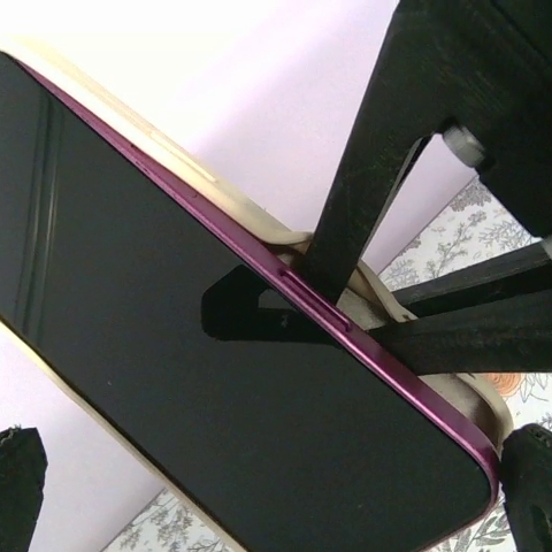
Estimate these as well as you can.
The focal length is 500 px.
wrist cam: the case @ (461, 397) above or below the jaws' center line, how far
0.7 centimetres up.
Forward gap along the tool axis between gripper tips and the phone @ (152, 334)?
2.5 centimetres.
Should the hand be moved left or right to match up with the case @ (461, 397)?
Right.
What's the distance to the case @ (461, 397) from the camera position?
10.0 centimetres.
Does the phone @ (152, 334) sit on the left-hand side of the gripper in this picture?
Yes.
